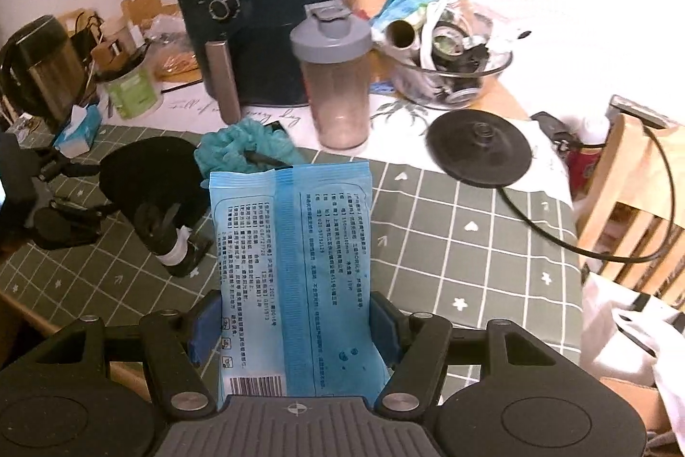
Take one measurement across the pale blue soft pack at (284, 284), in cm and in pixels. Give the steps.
Physical span: about 5.7 cm
Opposite edges: (221, 288), (369, 281)
Span in pixels = sqrt((369 - 221)^2 + (288 - 281)^2) = 148 px
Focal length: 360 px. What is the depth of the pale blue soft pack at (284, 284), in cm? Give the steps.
Depth = focal length * physical span / span in pixels = 360 * 5.7 / 148 = 13.9 cm
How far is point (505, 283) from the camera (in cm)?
30.8
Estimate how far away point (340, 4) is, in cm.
32.8
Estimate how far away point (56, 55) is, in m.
0.564
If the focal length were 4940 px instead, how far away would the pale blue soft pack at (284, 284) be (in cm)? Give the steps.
Depth = focal length * physical span / span in pixels = 4940 * 5.7 / 148 = 190.3 cm
